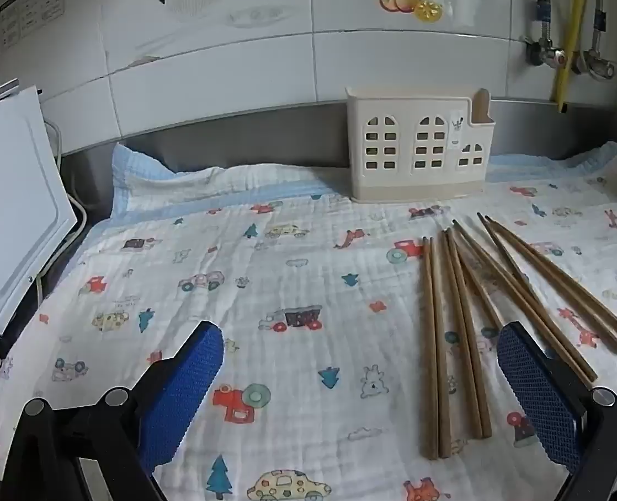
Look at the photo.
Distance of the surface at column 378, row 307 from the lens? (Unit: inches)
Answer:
11.6 inches.
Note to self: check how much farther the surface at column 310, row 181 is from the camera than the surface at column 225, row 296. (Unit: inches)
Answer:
6.3 inches.
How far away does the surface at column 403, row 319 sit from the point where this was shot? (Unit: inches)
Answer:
10.9 inches.
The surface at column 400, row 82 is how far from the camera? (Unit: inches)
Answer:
18.4 inches.
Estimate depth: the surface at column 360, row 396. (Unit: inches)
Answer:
8.9 inches.
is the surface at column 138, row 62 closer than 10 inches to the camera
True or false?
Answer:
False.
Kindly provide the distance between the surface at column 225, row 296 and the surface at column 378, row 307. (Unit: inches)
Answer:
5.8 inches.
